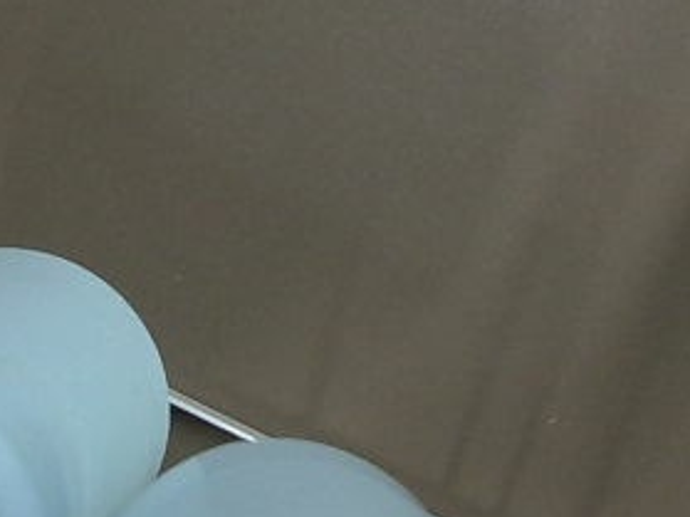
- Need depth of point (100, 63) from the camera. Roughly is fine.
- 0.35m
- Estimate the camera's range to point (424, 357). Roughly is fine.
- 0.36m
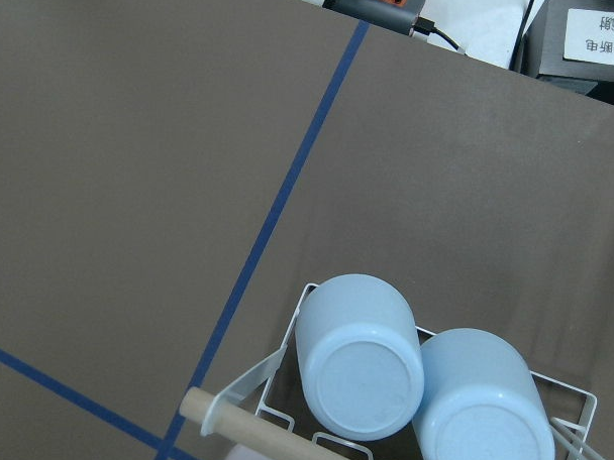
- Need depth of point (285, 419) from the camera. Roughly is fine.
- 0.37m
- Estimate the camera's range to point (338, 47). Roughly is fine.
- 0.41m
